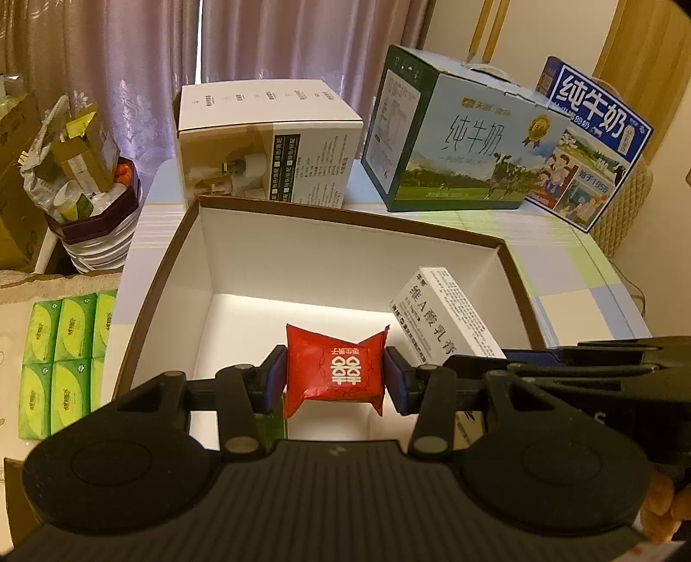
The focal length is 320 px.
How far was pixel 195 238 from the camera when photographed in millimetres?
205

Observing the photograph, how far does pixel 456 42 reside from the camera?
76.8 cm

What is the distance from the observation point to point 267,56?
0.952 metres

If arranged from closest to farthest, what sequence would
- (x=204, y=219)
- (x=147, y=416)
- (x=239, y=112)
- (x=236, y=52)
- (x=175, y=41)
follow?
(x=147, y=416)
(x=204, y=219)
(x=239, y=112)
(x=175, y=41)
(x=236, y=52)

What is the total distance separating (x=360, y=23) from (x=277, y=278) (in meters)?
1.110

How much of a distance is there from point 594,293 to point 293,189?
0.475 metres

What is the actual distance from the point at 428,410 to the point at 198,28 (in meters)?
1.218

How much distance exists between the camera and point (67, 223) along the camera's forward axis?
0.559m

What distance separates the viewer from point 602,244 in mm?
623

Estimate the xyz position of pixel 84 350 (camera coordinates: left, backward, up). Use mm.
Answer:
(385, -367, -117)

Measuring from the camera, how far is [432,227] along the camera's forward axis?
0.736 feet

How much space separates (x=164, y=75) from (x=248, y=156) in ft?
3.446

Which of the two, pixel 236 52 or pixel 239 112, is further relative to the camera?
pixel 236 52

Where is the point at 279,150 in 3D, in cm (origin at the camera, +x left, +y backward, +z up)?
(5.4, -27.7, 11.3)

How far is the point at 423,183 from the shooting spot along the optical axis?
0.379 metres

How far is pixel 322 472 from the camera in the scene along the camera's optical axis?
0.168 ft

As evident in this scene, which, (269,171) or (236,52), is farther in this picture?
(236,52)

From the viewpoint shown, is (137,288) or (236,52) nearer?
(137,288)

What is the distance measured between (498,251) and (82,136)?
790 mm

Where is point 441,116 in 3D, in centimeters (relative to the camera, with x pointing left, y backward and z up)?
(-11.1, -30.4, 17.0)

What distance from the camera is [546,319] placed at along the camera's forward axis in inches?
13.33

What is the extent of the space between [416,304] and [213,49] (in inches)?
45.46

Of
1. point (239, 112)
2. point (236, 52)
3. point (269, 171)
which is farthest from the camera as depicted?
point (236, 52)
